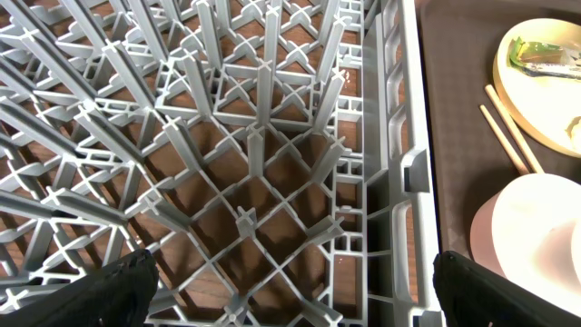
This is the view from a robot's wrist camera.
The range from the camera to the surface at (277,95) is 29.8 centimeters.
Of the surface at (439,196) and the surface at (203,85), the more distant from the viewpoint is the surface at (439,196).
The estimated depth of the surface at (79,286) from the camera is 7.0 centimeters.
The photo places the surface at (275,85) at a depth of 30.0 centimeters.
The camera's distance to the surface at (250,303) comes out to 23.7 centimeters.
